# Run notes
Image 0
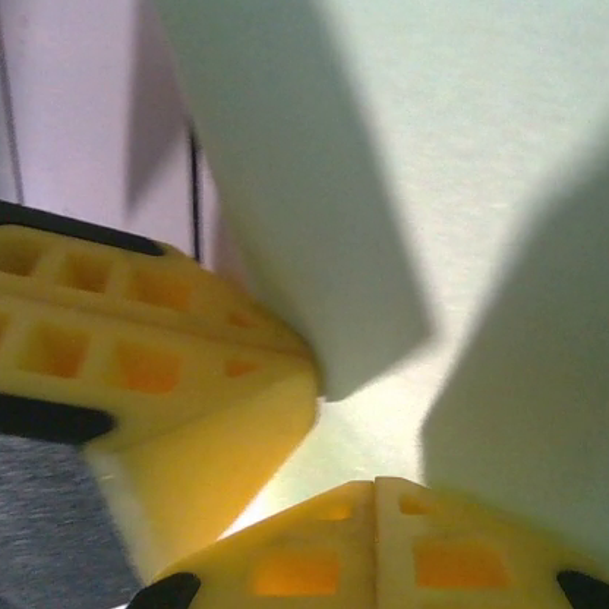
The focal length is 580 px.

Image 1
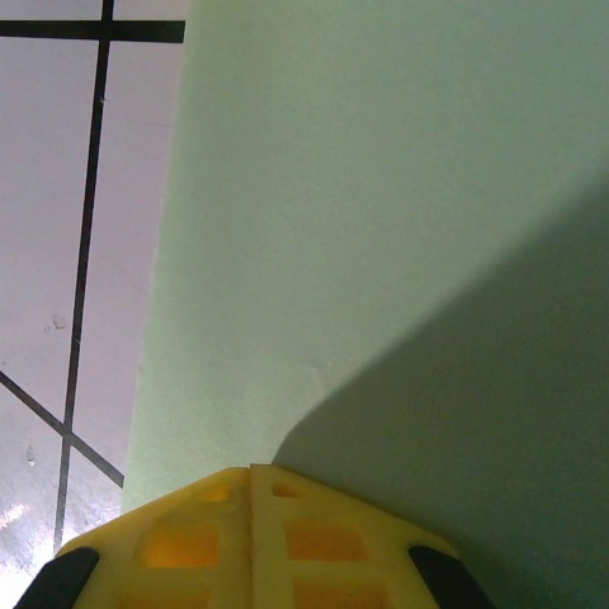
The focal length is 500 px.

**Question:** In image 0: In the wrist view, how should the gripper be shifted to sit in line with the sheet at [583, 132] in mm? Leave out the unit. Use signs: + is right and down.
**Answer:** [23, -60]

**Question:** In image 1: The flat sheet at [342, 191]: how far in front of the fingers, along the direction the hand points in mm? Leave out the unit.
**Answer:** 8

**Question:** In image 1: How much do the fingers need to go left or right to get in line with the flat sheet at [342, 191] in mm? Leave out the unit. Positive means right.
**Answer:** 14

